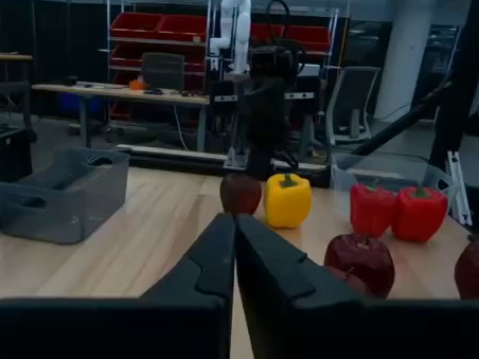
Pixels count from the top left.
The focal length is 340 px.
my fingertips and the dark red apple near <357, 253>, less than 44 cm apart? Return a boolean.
true
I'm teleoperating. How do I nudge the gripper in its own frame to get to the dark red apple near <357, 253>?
right 13.8 cm, down 13.8 cm and forward 19.6 cm
